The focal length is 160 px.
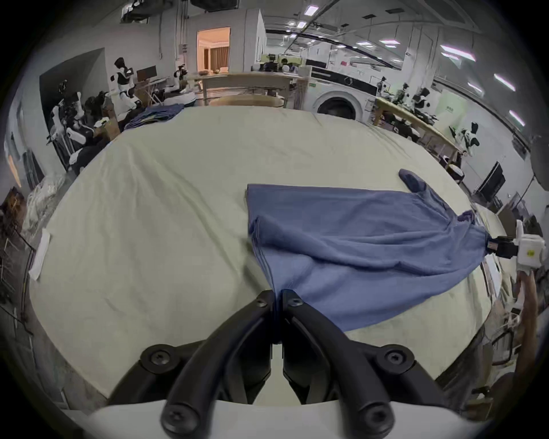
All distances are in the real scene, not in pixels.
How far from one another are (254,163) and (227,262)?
241mm

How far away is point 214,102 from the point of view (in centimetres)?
128.0

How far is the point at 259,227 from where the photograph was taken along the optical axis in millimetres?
233

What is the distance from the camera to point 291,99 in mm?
1202

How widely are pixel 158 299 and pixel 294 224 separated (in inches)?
8.36

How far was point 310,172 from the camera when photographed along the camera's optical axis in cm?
36.2

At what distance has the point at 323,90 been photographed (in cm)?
93.7

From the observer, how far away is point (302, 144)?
453 mm

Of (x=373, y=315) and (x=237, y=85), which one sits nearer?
(x=373, y=315)

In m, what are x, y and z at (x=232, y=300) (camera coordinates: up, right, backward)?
(-0.099, -0.051, -0.180)

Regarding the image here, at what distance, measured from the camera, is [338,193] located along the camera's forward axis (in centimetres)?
27.4

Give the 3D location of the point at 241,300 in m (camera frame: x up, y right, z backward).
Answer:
(-0.099, -0.041, -0.182)

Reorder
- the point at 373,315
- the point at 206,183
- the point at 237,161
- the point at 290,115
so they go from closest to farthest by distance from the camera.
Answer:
the point at 373,315 < the point at 206,183 < the point at 237,161 < the point at 290,115

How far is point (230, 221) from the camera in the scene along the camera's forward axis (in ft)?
0.831

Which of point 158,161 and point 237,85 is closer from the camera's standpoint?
point 158,161

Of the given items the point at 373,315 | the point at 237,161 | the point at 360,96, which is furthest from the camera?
the point at 360,96

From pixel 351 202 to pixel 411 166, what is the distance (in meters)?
0.540

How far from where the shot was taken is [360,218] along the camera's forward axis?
0.243 m

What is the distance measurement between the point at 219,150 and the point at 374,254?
0.414 m

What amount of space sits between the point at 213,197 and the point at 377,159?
0.533 meters

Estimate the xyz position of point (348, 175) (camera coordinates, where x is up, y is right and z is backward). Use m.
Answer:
(0.113, 0.186, -0.376)

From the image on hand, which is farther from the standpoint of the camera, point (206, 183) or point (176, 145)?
point (176, 145)

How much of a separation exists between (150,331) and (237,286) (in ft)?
0.448
